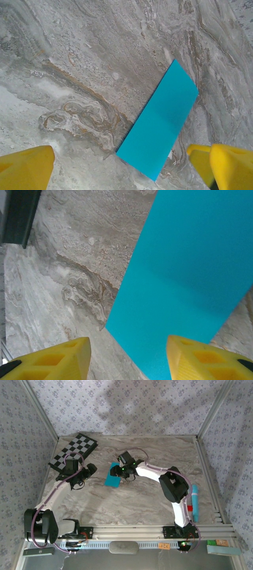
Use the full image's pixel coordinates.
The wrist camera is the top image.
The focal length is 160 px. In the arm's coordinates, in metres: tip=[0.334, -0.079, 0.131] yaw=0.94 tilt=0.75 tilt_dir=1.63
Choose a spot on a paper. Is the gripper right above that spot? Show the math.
Paper: pixel (159, 122)
Going straight down, the gripper lands at: (74, 124)
Offset right in the picture ≈ 0.143 m
Offset up in the picture ≈ -0.011 m
Picture right, in the arm's axes = (cos(yaw), sin(yaw)) = (cos(0.94), sin(0.94)) = (0.590, 0.808)
Picture up, in the arm's axes = (-sin(yaw), cos(yaw)) = (-0.808, 0.590)
Move = offset right × picture right + offset up × picture up = 0.143 × (0.590, 0.808) + (-0.011) × (-0.808, 0.590) = (0.093, 0.109) m
Goal = tip + move = (0.334, -0.079) + (0.093, 0.109) = (0.427, 0.030) m
Length of the move = √(0.093² + 0.109²) = 0.143 m
Lined up (within 0.02 m)? 0.143 ≥ 0.02, so no
